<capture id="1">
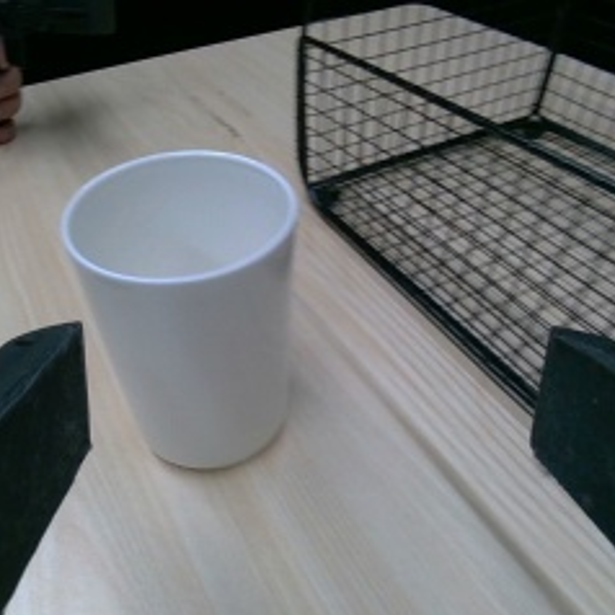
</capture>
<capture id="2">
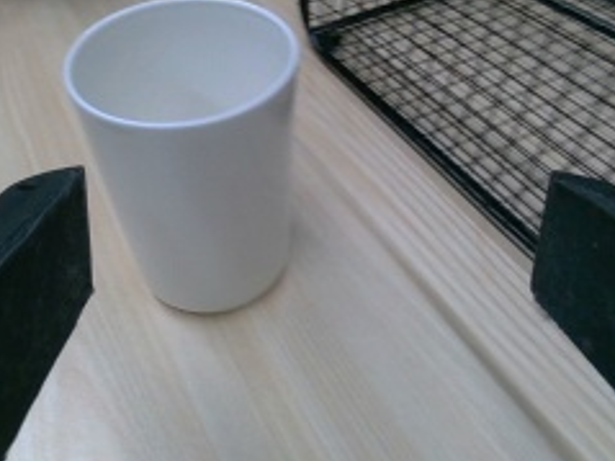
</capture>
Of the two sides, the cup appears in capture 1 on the left.
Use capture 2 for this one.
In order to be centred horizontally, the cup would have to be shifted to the right.
